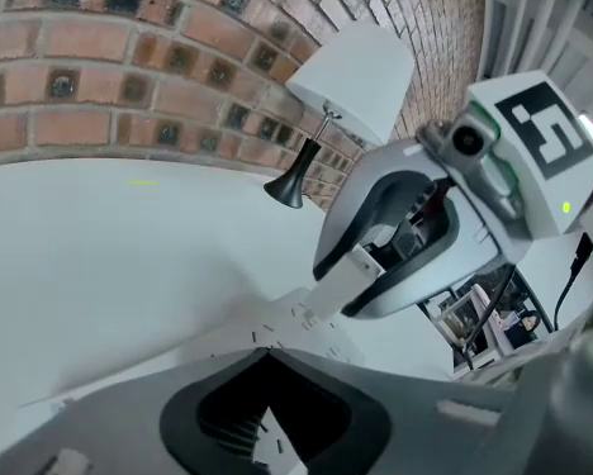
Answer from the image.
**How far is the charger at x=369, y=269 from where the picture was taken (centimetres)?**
10.1

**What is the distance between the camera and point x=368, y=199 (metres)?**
0.120

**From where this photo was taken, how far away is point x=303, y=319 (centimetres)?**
14.7

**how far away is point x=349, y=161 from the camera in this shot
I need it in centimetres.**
73.4

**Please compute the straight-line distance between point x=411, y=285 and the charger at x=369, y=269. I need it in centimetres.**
2.5

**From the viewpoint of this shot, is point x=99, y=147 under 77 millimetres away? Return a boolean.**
False

